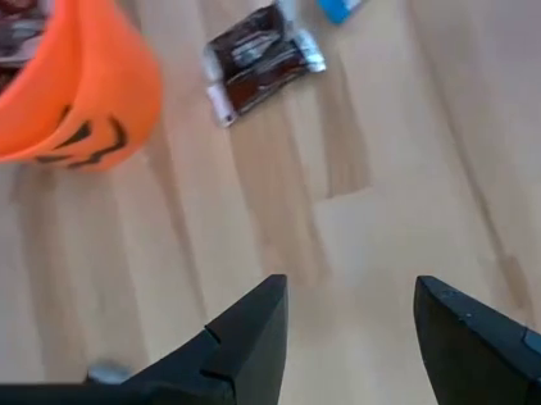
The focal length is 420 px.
Operator: How far is the orange cup at pixel <72, 115> from where the fingertips are?
A) 8 cm
B) 6 cm
C) 13 cm
D) 19 cm
Robot: D)
